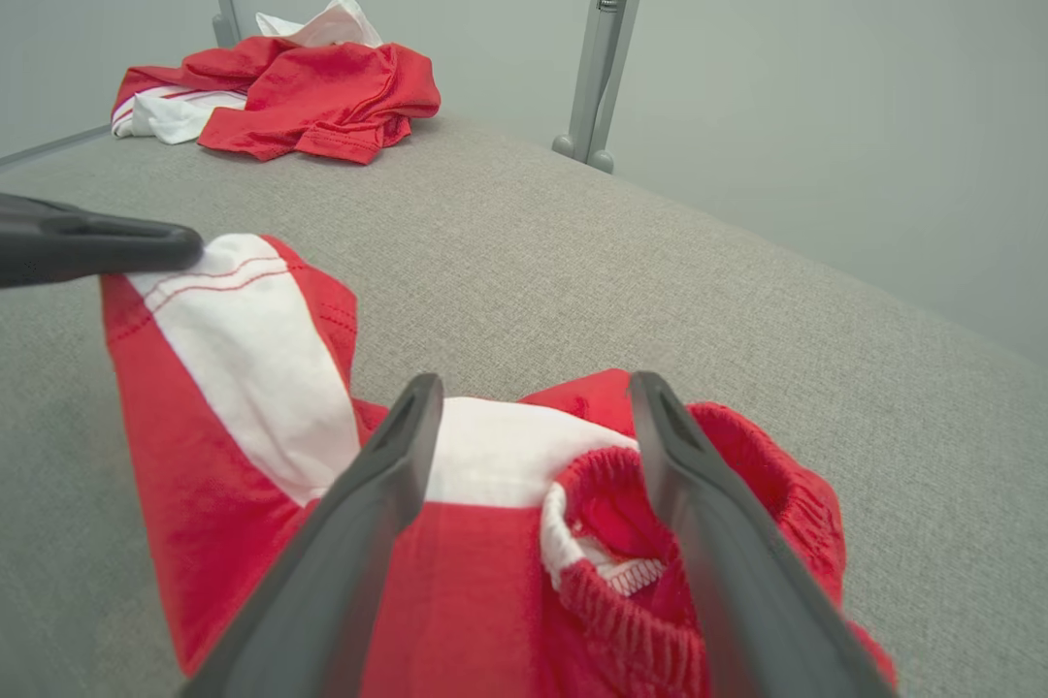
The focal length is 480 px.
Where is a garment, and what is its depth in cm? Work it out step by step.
Position in the image: (340, 95)
Edges: (119, 90), (438, 108)
Size in pixels = √((438 - 119)² + (108 - 90)²) = 320 px
Actual size ≈ 27.0 cm
Depth = focal length × actual size / size in pixels = 480 × 27.0 / 320 = 40.5 cm
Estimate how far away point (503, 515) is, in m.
0.13
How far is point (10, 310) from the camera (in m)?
0.26
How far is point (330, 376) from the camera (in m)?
0.13
